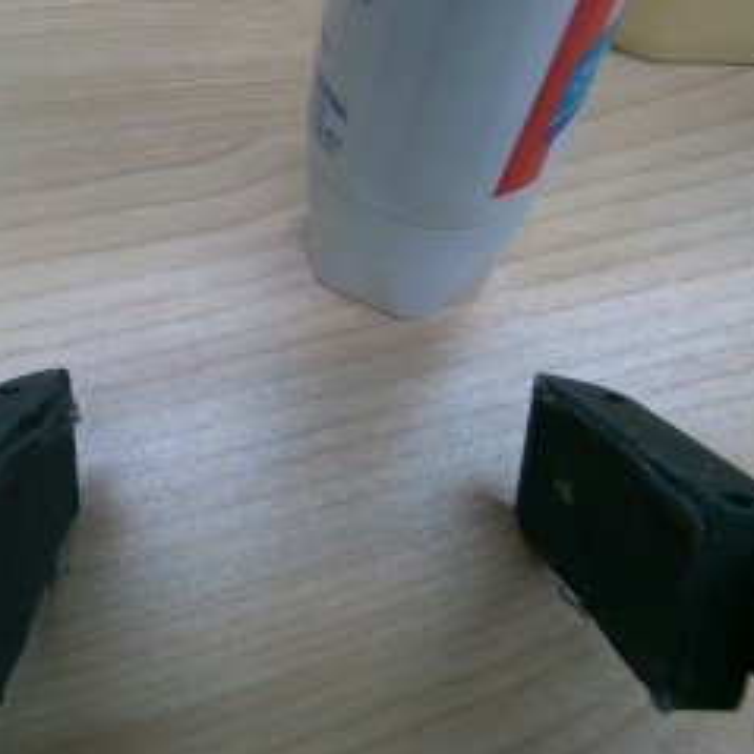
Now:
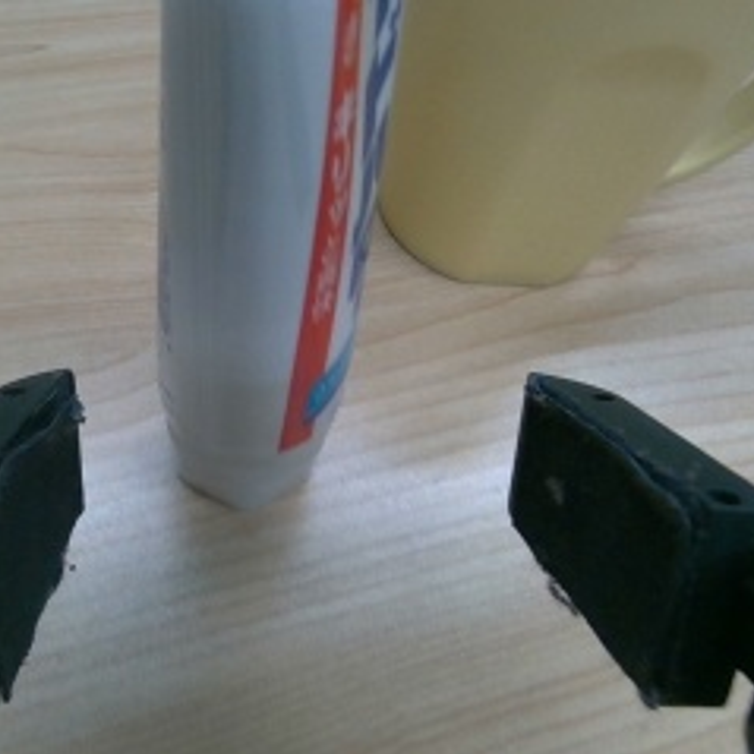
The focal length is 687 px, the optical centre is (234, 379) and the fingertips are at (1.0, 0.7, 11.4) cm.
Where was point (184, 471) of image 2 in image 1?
[324, 272]
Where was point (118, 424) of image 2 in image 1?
[225, 223]
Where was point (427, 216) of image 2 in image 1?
out of view
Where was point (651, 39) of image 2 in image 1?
out of view
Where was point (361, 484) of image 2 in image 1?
[549, 292]
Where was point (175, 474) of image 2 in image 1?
[311, 278]
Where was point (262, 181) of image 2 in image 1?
out of view
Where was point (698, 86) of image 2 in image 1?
out of view
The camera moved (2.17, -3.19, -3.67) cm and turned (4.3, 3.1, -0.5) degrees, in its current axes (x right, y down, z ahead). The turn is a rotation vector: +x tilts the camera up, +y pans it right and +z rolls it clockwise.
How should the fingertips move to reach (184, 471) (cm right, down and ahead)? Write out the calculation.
In image 1: (324, 272)
Lens distortion: small
Without the rotation = (324, 272) rotated by (-4.3, -3.1, 0.5) degrees = (286, 325)
Shift in y = 325 - 471 = -146 px
Pixels from centre = 325 - 379 = -54 px
Depth = (focal length · move down - pixels from centre · move ahead) / shift = (687 · (-3.19) - (-54) · (-3.67)) / (-146) = (-2191.53 - 198.18) / (-146) = -2389.71 / (-146) = 16.4 cm
Right of the camera = (x - centre x) · depth / focal length = (184 - 234) · 16.4 / 687 = -1.2 cm
Down from the camera = (y - centre y) · depth / focal length = (471 - 379) · 16.4 / 687 = 2.2 cm
Offset = (right, down, depth) - fingertips = (-1.2, 2.2, 16.4) - (1.0, 0.7, 11.4) = (-2.2, 1.5, 5.0) cm
Is that point where the fingertips would close? no
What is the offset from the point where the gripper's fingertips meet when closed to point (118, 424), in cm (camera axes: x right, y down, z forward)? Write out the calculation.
In image 1: (225, 223)
Lens distortion: small
Without the rotation = (225, 223) rotated by (-4.3, -3.1, 0.5) degrees = (189, 276)
Shift in y = 276 - 424 = -148 px
Pixels from centre = 276 - 379 = -103 px
Depth = (focal length · move down - pixels from centre · move ahead) / shift = (687 · (-3.19) - (-103) · (-3.67)) / (-148) = (-2191.53 - 378.01) / (-148) = -2569.54 / (-148) = 17.4 cm
Right of the camera = (x - centre x) · depth / focal length = (118 - 234) · 17.4 / 687 = -2.9 cm
Down from the camera = (y - centre y) · depth / focal length = (424 - 379) · 17.4 / 687 = 1.1 cm
Offset = (right, down, depth) - fingertips = (-2.9, 1.1, 17.4) - (1.0, 0.7, 11.4) = (-3.9, 0.4, 6.0) cm
Is that point where the fingertips would close? no
